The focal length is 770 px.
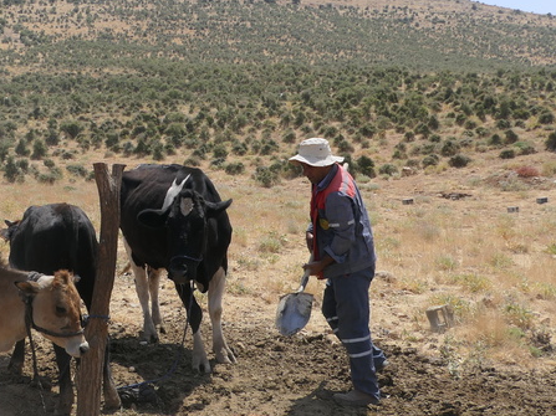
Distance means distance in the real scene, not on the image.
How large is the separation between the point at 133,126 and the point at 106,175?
1418 inches

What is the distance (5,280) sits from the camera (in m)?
5.76

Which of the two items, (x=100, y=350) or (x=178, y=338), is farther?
(x=178, y=338)

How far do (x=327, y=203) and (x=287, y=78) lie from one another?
48.0 meters

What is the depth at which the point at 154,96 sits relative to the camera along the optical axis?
48.4 meters

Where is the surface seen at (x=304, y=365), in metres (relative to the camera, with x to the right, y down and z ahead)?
(0.27, 1.68, 8.40)

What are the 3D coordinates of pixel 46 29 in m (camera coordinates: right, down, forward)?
(-23.23, -17.99, 75.36)

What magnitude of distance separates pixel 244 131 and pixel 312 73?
50.5ft

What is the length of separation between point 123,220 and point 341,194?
319cm

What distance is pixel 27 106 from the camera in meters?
46.6

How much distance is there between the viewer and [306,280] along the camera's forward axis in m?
7.27

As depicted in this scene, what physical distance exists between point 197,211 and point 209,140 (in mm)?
32300

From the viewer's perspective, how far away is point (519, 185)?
2814 centimetres

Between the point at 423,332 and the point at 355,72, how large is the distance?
46838mm

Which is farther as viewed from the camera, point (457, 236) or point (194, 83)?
point (194, 83)

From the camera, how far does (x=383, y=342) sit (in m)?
9.36

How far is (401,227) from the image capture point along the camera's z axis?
59.8 feet

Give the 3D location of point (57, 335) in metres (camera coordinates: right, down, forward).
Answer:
(-1.62, 0.94, 5.60)

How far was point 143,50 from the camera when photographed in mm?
68612

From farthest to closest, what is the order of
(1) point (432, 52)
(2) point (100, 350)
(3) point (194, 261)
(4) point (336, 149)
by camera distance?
(1) point (432, 52), (4) point (336, 149), (3) point (194, 261), (2) point (100, 350)

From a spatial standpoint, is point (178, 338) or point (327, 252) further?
point (178, 338)

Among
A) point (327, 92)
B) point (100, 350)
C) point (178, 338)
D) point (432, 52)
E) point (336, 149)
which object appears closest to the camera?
point (100, 350)

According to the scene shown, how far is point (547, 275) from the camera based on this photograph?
1321 centimetres
